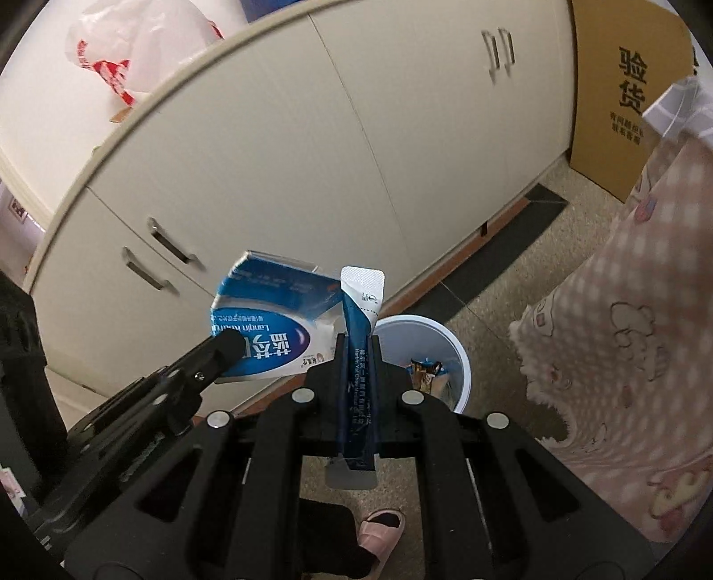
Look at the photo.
The front-to-back separation from the point at (238, 367) back to the point at (506, 274) is 23.8 in.
The front-to-back separation from the point at (130, 283) back to the point at (418, 263) is 15.4 in.
The front-to-back separation from the point at (256, 76) back to the point at (129, 266) is 1.6 in.
The estimated distance from the point at (256, 76) to the point at (506, 274) is 31.2 in.
From the viewpoint of this photo, the point at (240, 69) is 9.9 in away.
From the point at (129, 266) to the point at (418, 263) it is 26.1 in.
Going straight from the point at (130, 283) to the point at (240, 69) covers 14.6 in.
